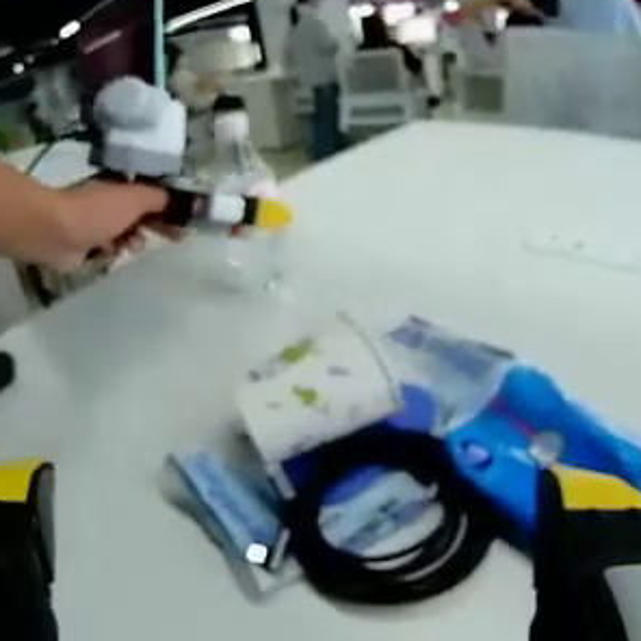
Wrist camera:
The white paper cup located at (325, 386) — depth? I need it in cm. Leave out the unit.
23.7

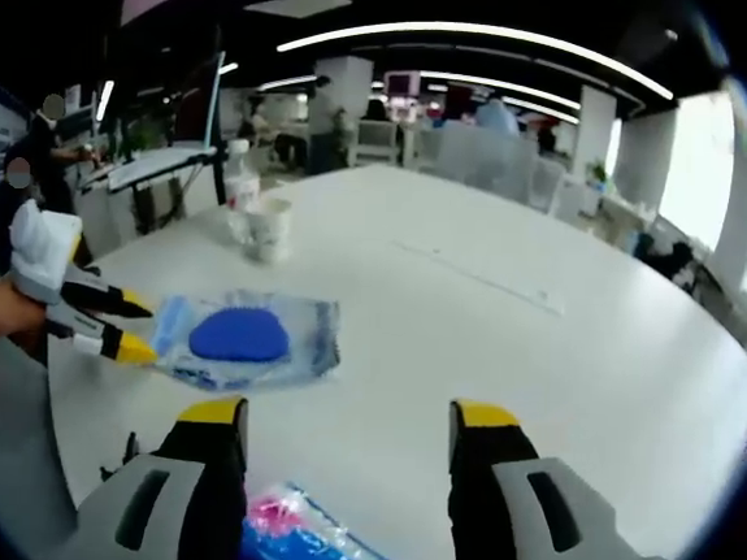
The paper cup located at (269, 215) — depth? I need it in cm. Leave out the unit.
35.8

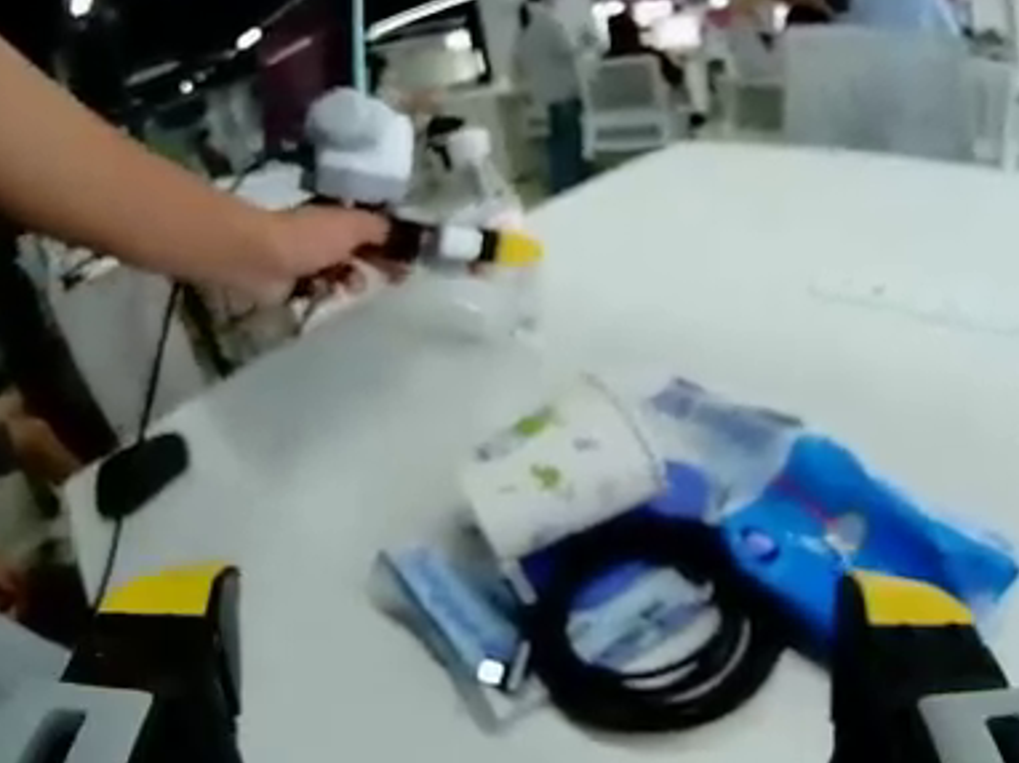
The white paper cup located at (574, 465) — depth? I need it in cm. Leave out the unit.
23.7

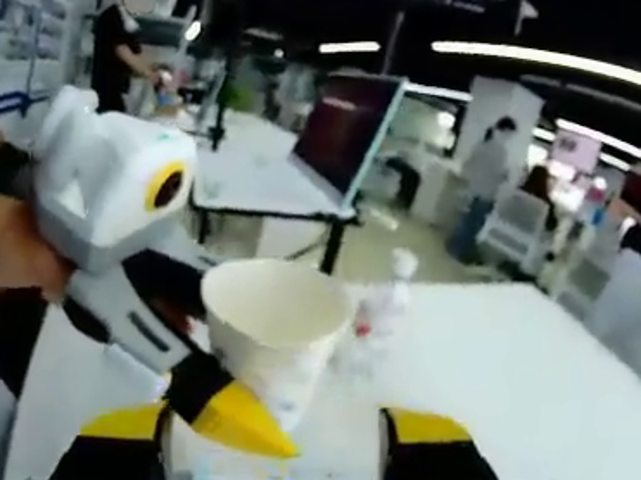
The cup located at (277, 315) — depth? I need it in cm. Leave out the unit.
16.4

